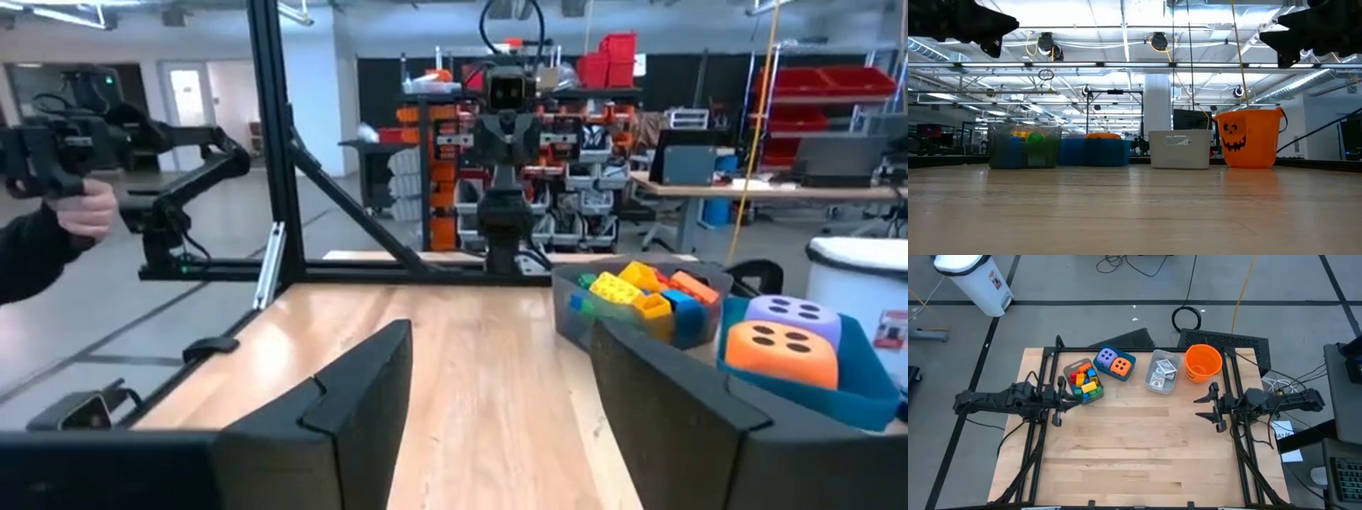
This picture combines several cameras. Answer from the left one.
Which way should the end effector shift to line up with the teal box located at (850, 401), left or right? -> right
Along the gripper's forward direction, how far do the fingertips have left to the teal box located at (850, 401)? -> about 0.198 m
